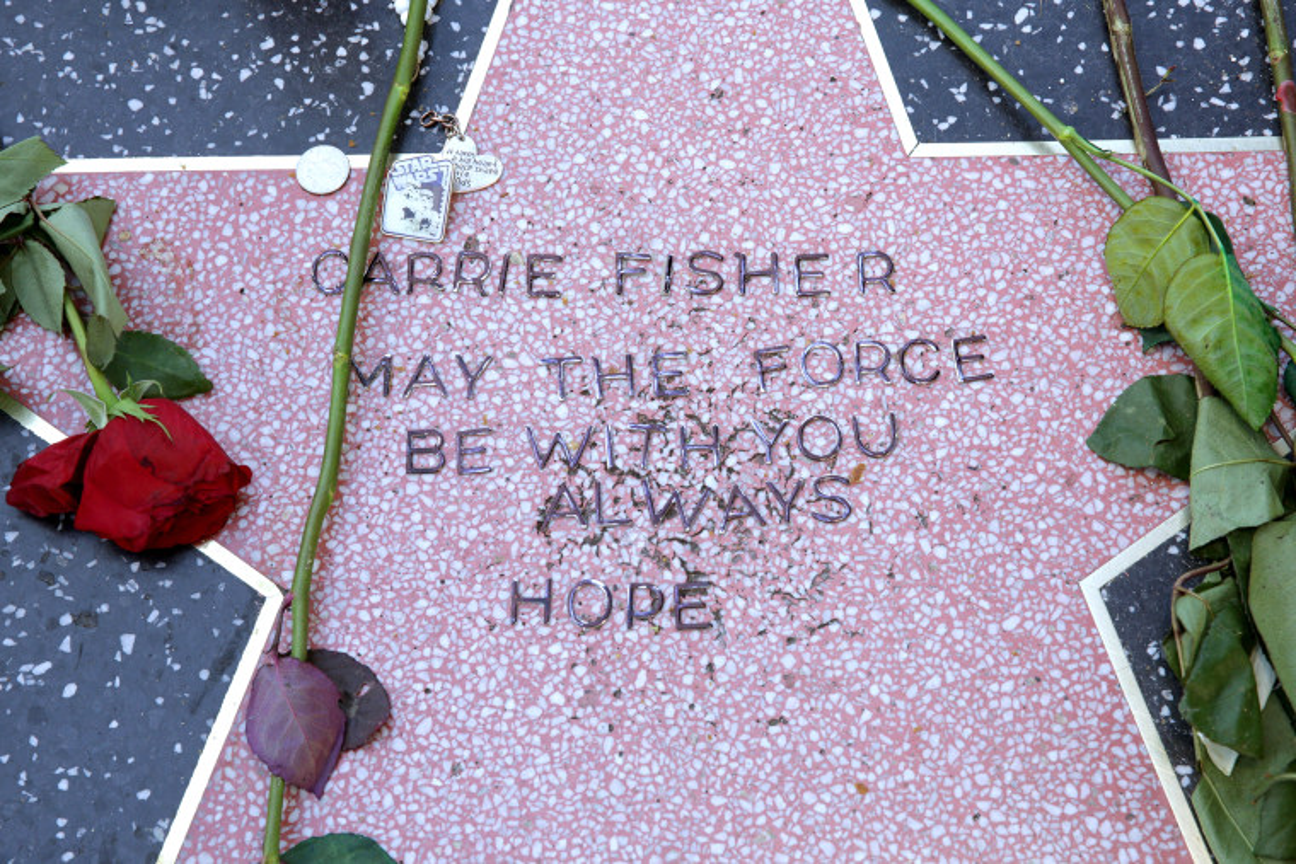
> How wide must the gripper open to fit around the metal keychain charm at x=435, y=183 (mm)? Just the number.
28
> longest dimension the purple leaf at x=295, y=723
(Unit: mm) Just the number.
58
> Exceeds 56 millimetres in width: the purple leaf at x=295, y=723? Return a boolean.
False
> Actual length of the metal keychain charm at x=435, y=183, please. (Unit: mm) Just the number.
56
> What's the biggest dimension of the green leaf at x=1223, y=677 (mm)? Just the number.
66
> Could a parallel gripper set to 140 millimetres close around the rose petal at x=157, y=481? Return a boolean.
True
